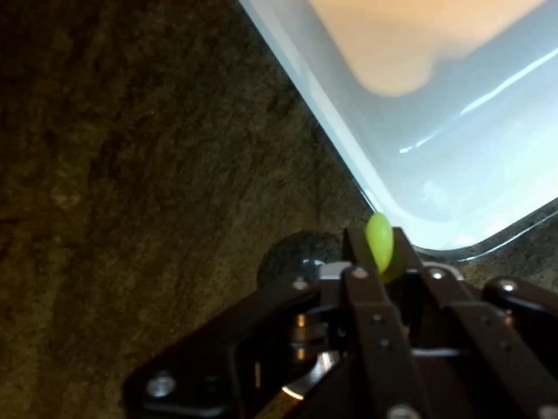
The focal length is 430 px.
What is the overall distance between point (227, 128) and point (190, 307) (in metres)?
0.16

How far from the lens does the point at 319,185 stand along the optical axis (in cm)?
35.2

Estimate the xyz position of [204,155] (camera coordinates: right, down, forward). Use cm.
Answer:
(-6.0, -4.4, 34.6)

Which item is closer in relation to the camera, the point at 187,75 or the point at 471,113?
the point at 187,75

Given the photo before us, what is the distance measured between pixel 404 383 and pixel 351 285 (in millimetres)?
47

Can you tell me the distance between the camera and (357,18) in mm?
512

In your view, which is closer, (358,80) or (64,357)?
(64,357)

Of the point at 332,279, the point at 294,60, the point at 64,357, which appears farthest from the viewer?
the point at 64,357

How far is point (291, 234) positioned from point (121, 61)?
0.19m

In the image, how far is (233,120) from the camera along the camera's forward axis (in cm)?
33.8

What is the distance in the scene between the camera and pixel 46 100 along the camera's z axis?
336mm

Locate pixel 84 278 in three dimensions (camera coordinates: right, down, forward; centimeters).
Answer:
(-16.9, 6.0, 37.7)

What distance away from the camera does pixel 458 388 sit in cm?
8.4

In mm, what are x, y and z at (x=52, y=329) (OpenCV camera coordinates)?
(-204, 108, 392)

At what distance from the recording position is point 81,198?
35.7 cm

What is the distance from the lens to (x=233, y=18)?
318mm

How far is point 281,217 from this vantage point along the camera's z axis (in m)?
0.36

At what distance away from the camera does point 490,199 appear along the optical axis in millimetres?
402

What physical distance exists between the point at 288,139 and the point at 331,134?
36 mm

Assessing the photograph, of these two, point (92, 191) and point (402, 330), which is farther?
point (92, 191)

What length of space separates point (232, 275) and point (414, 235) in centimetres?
17.1

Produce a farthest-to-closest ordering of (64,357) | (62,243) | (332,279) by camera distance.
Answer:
(64,357)
(62,243)
(332,279)

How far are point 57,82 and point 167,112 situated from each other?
8.4cm
